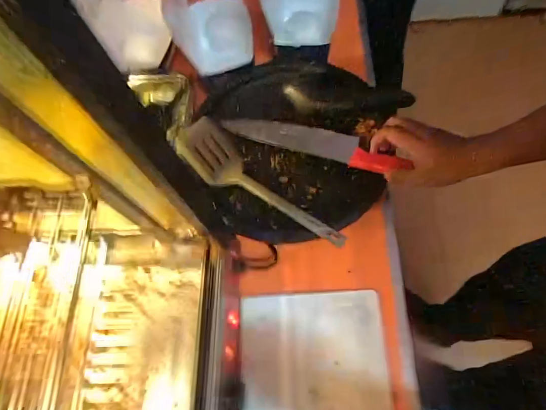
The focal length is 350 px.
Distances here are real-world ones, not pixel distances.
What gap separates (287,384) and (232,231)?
0.230m

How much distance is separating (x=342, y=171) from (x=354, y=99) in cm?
14.5

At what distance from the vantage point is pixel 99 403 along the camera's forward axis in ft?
1.354

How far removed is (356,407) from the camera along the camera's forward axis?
469 millimetres

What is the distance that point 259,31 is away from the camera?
785 mm

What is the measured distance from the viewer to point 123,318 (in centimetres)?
44.8

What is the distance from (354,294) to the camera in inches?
21.13

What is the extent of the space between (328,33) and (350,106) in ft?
0.901

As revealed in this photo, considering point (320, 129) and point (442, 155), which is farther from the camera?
point (320, 129)

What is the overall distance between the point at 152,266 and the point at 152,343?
9.2 cm

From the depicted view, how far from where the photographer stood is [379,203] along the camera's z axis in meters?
0.531

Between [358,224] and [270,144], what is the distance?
0.207 m

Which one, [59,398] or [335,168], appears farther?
[335,168]

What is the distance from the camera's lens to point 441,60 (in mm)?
538

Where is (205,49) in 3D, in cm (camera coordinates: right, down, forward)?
(-14.4, -34.0, 78.0)

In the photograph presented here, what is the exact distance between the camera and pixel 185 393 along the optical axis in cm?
43.1

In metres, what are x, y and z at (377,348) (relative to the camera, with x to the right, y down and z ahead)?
(0.156, 0.212, 0.508)

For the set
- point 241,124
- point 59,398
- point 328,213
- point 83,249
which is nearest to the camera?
point 59,398

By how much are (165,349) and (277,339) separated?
0.506 feet

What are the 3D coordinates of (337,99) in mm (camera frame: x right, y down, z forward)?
(116, -189, 619)

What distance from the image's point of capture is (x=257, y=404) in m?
0.457

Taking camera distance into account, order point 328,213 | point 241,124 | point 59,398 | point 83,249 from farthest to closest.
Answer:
point 241,124
point 328,213
point 83,249
point 59,398

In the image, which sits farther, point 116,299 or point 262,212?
point 262,212
